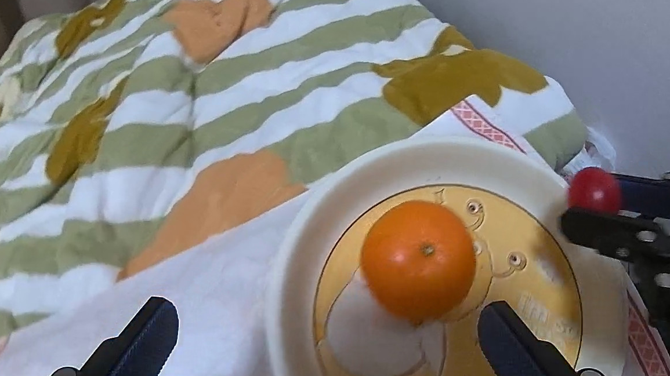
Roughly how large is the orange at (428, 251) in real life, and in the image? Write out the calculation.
Actual size: about 5.6 cm
Edge pixels: (378, 304), (460, 219)
Size in pixels = sqrt((460 - 378)^2 + (304 - 219)^2) = 118 px
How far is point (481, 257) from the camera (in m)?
0.198
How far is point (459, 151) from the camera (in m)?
0.208
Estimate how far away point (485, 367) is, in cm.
16.5
